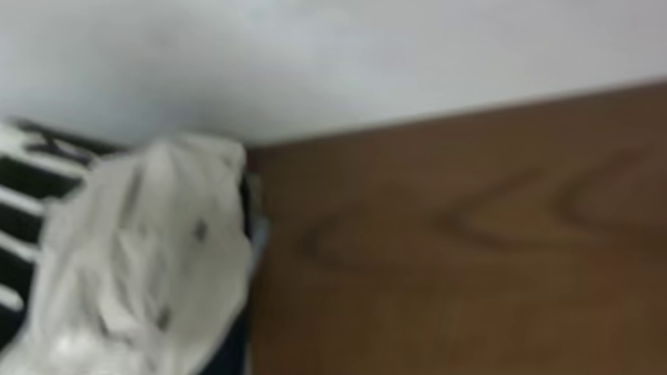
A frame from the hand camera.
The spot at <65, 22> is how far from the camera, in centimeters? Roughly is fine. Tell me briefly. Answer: The spot at <65, 22> is at a depth of 35 cm.
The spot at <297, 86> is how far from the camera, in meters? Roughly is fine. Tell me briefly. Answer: In this image, the depth of the spot at <297, 86> is roughly 0.46 m.
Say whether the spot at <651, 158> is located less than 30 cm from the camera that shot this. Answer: No.
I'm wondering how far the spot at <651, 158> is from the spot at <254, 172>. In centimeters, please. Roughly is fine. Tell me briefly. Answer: The Euclidean distance from the spot at <254, 172> to the spot at <651, 158> measures 32 cm.
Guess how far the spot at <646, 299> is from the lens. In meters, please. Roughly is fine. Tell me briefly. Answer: The spot at <646, 299> appears at a camera distance of 0.45 m.
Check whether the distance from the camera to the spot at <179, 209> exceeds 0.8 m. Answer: No.
